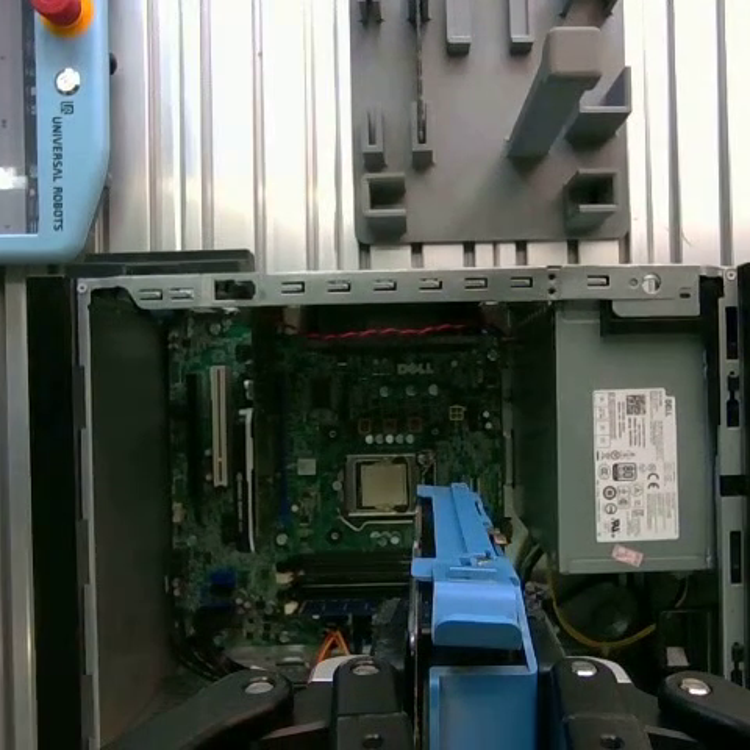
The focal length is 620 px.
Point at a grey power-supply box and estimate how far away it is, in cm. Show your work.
Position in the image: (632, 453)
Edge pixels: (614, 334), (617, 568)
Apparent span = sqrt((617 - 614)**2 + (568 - 334)**2) = 234 px
True span ~ 11.9 cm
Depth = focal length * true span / apparent span = 620 * 11.9 / 234 = 31.5 cm
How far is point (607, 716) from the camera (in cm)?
9.7
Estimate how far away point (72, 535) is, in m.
0.298
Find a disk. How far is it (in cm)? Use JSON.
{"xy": [464, 571], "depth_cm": 15.1}
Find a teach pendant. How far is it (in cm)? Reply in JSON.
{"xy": [11, 125], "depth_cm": 43.2}
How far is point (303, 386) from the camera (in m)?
0.453
